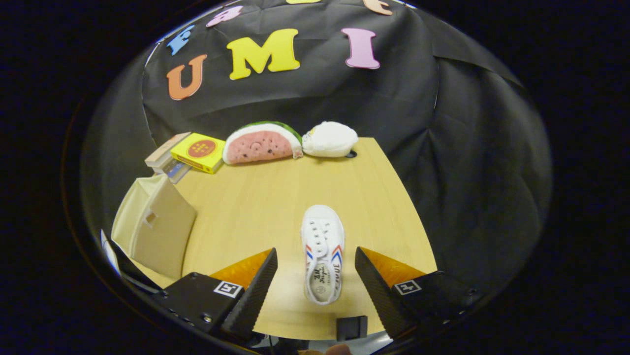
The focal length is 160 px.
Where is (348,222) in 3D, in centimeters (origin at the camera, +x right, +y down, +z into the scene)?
(6.4, 10.6, 34.1)

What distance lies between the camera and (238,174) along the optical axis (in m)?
0.51

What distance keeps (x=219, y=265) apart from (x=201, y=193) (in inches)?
12.08

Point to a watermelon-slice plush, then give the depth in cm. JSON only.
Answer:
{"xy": [260, 143], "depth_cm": 49.4}

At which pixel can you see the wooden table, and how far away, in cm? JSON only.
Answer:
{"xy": [260, 202], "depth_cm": 39.6}

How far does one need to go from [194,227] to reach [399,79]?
106.7 cm

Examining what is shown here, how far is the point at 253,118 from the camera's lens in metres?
0.70

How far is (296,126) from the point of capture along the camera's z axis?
758mm

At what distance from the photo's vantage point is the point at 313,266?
0.22m

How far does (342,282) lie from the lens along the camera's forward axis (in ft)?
0.74

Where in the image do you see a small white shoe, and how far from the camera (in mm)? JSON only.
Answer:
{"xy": [322, 252], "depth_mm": 238}

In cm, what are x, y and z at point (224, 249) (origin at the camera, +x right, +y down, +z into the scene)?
(-21.2, 17.5, 27.2)

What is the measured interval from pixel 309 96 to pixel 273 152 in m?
0.38

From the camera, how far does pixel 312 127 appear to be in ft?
2.50

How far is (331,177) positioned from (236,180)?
31.7 cm

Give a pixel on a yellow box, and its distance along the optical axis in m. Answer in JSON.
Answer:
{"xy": [199, 152], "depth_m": 0.511}

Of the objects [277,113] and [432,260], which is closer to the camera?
[432,260]

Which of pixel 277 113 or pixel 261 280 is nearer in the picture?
pixel 261 280

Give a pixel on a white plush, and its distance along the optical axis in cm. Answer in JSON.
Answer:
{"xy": [330, 139], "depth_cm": 48.6}

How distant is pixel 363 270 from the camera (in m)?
0.11

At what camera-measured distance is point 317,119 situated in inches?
28.88

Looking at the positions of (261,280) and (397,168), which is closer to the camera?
(261,280)

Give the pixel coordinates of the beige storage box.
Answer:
(157, 224)
